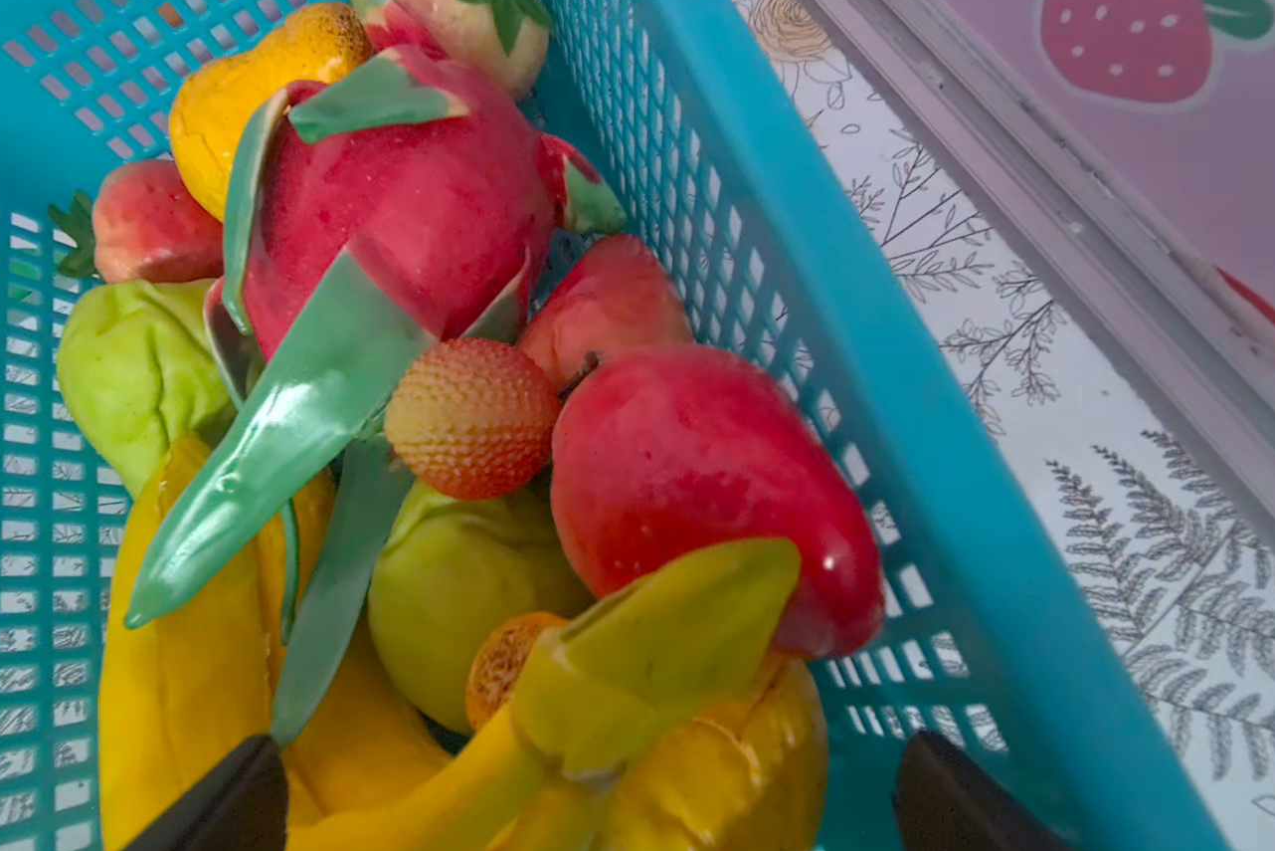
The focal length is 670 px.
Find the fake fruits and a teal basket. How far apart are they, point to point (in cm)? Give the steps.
Fake fruits: at (434, 431), depth ≈ 14.6 cm
Teal basket: at (735, 247), depth ≈ 14.8 cm
Offset in the image plane ≈ 7.6 cm
Depth offset = 14.8 - 14.6 = 0.2 cm
Total distance = sqrt(offset in the image plane^2 + depth offset^2) = sqrt(7.6^2 + 0.2^2) = 7.6 cm
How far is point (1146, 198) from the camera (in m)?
0.24
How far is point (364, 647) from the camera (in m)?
0.17
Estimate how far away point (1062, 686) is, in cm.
8.8
